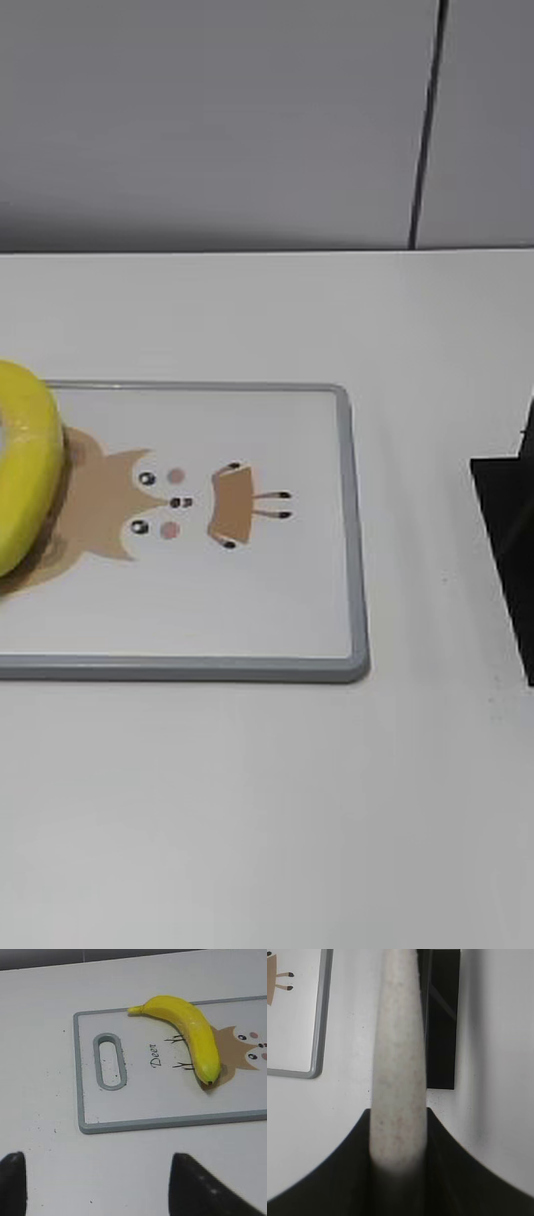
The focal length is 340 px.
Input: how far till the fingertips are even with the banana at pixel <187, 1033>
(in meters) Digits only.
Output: 0.370
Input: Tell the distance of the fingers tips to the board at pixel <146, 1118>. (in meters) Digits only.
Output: 0.297
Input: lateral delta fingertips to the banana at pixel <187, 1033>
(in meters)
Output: right: 0.128
